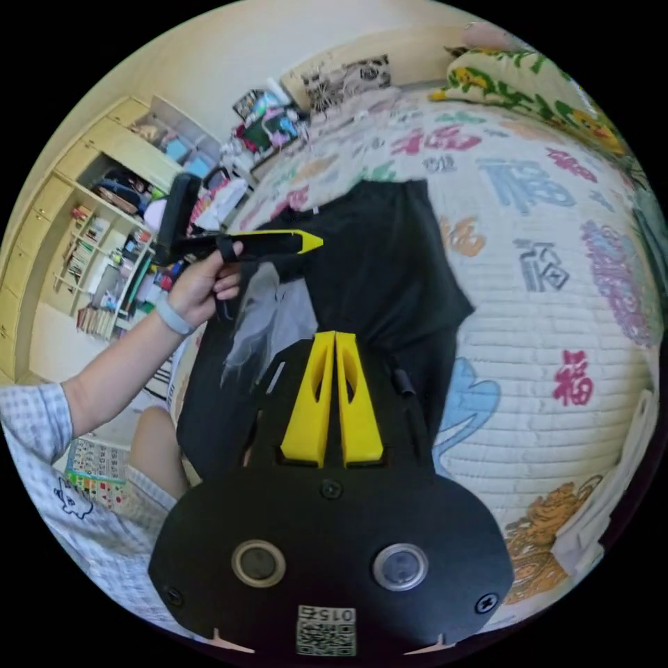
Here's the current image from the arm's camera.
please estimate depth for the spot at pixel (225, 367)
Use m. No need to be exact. It's 0.39 metres away.
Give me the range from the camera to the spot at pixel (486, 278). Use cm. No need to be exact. It's roughly 18 centimetres from the lens.
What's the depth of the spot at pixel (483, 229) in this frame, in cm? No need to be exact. 19 centimetres from the camera.
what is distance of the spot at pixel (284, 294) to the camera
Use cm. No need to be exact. 35 centimetres, roughly.
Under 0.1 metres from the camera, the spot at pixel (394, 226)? no
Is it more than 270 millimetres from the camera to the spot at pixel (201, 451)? yes
